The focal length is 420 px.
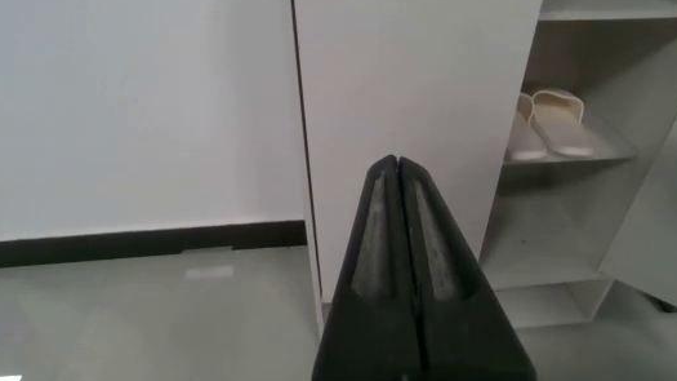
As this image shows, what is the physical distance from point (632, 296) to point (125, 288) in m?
1.027

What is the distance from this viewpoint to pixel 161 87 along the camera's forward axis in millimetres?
715

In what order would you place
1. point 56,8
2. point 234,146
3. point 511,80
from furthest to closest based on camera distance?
point 234,146 → point 56,8 → point 511,80

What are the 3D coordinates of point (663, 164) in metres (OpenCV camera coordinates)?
(0.445, -0.035, 0.545)

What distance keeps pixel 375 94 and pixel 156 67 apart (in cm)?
39.1

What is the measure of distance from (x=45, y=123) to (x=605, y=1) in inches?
34.27

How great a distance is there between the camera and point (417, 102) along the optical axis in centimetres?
52.2

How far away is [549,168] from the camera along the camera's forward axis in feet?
2.719

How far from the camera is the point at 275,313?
825 millimetres

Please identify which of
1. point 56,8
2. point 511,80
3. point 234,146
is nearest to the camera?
point 511,80

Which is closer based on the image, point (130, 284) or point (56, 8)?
point (56, 8)

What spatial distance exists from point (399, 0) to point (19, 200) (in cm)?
82.8

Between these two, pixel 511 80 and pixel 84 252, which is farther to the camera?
pixel 84 252

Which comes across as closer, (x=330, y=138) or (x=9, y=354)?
(x=330, y=138)

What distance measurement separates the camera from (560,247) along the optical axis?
736 mm

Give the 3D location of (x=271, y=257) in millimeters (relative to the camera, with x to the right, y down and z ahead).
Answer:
(-143, 145, 920)

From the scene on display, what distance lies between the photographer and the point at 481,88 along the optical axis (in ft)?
1.631

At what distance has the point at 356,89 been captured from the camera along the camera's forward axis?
1.664 feet

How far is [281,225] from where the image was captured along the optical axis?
35.97 inches

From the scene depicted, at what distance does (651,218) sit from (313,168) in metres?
0.498

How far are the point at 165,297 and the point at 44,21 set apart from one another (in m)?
0.517

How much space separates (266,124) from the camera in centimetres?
76.8

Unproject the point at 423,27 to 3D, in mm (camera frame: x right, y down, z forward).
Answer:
(92, -175, 446)
